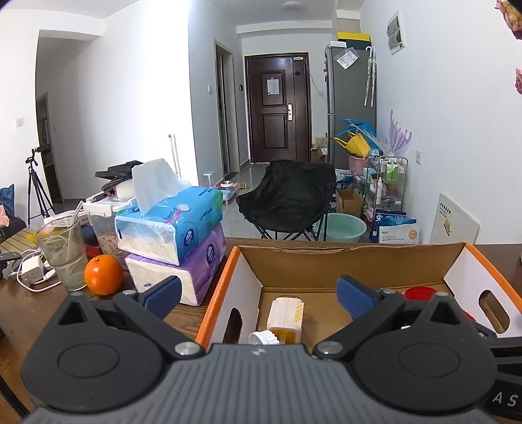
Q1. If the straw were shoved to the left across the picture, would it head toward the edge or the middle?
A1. the edge

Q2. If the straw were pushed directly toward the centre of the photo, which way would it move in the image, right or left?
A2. right

